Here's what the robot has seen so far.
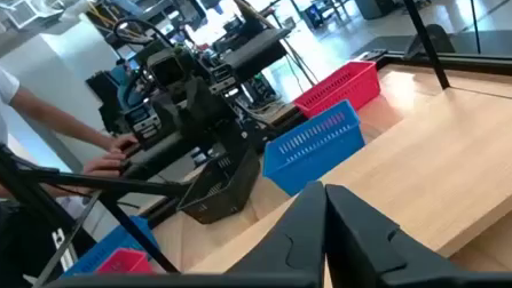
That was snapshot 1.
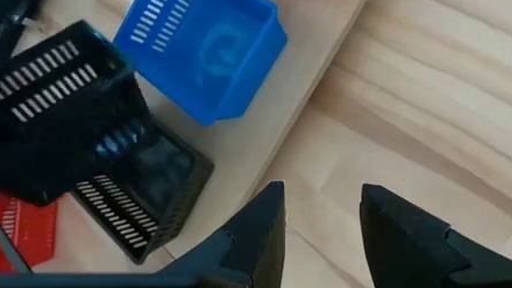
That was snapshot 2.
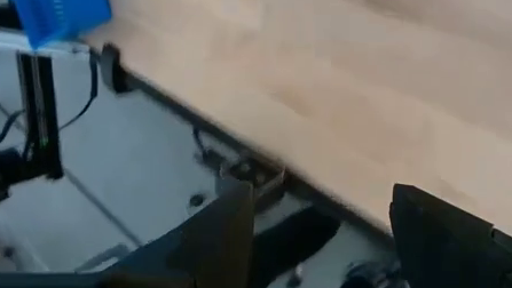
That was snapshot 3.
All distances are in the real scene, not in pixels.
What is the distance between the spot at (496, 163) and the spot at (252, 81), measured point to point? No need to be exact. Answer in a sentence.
The Euclidean distance from the spot at (496, 163) to the spot at (252, 81) measures 200 millimeters.
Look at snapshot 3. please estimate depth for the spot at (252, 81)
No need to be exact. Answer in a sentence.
Looking through the camera, the spot at (252, 81) is about 328 millimeters away.
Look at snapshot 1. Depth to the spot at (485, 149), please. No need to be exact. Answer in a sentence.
Looking through the camera, the spot at (485, 149) is about 315 millimeters away.
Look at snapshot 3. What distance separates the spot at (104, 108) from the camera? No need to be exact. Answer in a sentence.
The camera is separated from the spot at (104, 108) by 2281 millimeters.
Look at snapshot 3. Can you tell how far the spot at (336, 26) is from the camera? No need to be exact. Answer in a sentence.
The depth of the spot at (336, 26) is 258 millimeters.
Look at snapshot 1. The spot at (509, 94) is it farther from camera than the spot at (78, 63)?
No.
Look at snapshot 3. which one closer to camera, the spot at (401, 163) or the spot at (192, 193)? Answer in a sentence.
The spot at (401, 163) and the spot at (192, 193) differ in depth, and the closer of them is the spot at (401, 163).
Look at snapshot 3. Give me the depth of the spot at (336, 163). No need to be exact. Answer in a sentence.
Seen from the camera, the spot at (336, 163) lies at a depth of 292 millimeters.
